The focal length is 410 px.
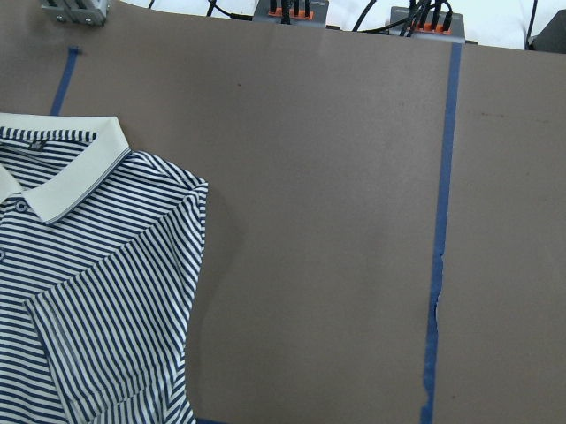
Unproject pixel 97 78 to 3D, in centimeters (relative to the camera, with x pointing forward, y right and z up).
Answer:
(43.4, -19.8, 14.1)

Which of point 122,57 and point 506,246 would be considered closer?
point 506,246

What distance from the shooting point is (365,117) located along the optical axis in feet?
1.34

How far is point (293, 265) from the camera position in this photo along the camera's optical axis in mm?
378

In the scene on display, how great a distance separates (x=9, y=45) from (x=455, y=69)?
480 mm

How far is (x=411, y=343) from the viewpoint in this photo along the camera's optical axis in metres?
0.36

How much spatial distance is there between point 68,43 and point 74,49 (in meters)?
0.01

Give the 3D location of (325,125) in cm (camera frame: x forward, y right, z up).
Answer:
(40.9, 4.2, 8.5)

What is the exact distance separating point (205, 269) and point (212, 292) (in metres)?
0.02

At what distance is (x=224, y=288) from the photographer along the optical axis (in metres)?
0.38

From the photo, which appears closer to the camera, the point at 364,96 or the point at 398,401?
the point at 398,401

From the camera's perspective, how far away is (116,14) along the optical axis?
45.0 cm

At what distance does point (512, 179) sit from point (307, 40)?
0.816 feet

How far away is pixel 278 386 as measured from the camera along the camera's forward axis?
352 millimetres

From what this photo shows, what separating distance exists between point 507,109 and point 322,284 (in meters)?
0.25

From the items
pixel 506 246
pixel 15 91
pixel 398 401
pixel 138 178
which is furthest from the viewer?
pixel 15 91

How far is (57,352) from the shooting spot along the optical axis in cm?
36.2

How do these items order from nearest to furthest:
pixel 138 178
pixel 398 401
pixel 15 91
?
pixel 398 401, pixel 138 178, pixel 15 91

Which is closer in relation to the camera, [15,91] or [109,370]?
[109,370]

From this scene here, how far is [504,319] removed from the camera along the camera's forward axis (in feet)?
1.17

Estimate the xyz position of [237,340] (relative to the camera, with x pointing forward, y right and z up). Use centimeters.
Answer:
(36.4, -4.2, -11.6)

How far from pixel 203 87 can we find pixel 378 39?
190 millimetres

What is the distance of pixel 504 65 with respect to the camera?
0.42m
